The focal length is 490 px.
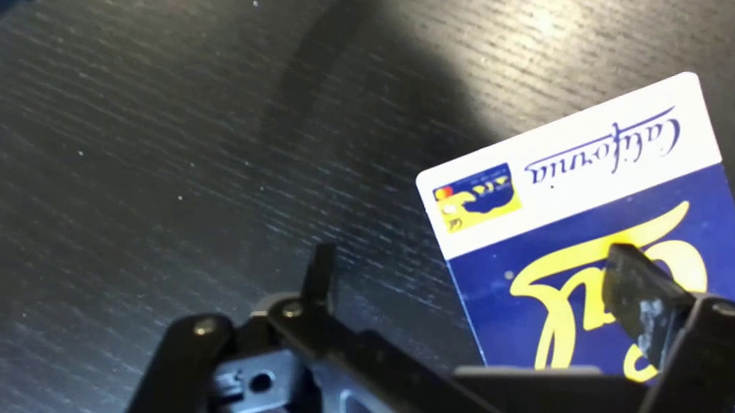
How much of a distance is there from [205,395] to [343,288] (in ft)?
0.28

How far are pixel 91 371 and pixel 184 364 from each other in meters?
0.11

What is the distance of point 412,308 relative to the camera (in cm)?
17.1

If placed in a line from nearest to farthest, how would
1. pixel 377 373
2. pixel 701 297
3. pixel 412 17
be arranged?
pixel 377 373
pixel 701 297
pixel 412 17

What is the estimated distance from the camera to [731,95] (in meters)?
0.15

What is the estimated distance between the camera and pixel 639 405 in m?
0.09

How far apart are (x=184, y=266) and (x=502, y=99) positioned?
123mm

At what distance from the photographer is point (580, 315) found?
0.17m

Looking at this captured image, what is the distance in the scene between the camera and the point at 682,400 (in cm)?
7.7

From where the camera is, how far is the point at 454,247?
16.7 centimetres

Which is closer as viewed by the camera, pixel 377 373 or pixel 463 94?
pixel 377 373

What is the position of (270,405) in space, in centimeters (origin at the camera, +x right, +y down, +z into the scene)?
(-2.3, 4.7, 11.6)

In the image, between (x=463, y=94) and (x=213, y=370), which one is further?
(x=463, y=94)

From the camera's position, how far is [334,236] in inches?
6.68

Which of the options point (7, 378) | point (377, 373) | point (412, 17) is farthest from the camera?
point (7, 378)

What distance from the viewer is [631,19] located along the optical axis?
0.15m

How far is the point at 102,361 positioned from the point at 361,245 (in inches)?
4.14

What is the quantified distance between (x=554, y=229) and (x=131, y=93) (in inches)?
5.87

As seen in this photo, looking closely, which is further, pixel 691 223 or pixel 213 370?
pixel 691 223

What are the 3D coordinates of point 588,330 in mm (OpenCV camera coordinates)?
(76, 43, 168)

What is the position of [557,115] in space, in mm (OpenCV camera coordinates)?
(61, -30, 159)

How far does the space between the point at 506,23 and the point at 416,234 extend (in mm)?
74

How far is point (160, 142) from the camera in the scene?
170 millimetres
